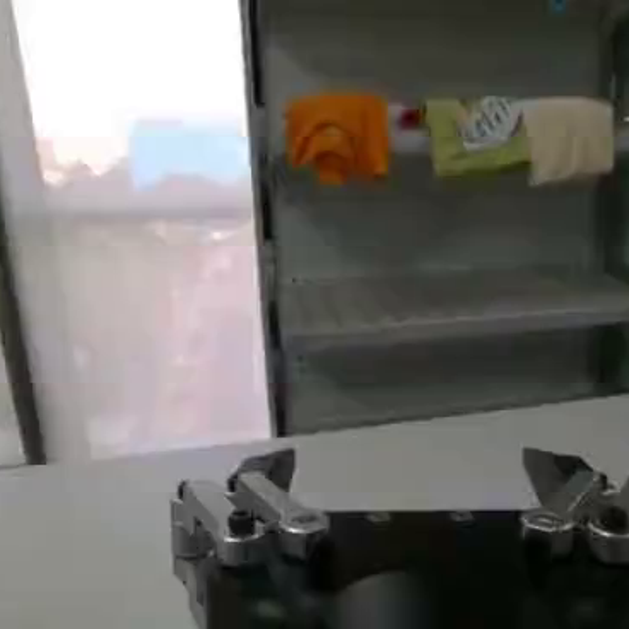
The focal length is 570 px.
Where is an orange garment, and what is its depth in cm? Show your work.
Position in the image: (337, 123)
Opposite edges: (288, 138), (388, 138)
Apparent size = 388 - 288 = 100 px
Physical size ≈ 18.0 cm
Distance = focal length × physical size / apparent size = 570 × 18.0 / 100 = 102.6 cm
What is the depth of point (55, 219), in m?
1.506
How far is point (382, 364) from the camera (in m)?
1.520
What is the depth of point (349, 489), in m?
0.460
